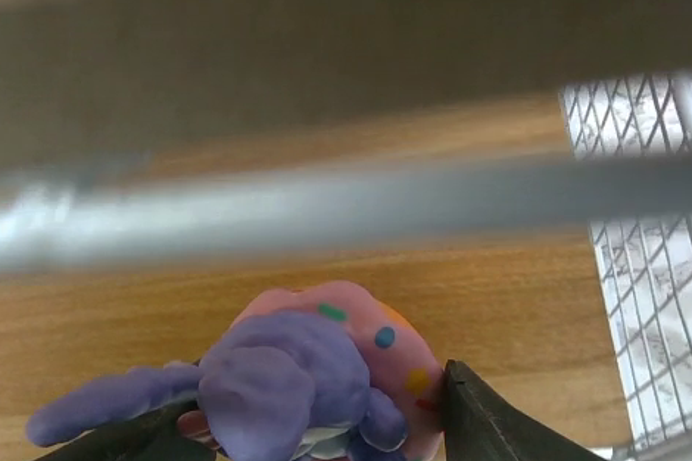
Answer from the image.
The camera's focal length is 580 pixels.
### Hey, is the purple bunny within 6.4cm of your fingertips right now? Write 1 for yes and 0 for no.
1

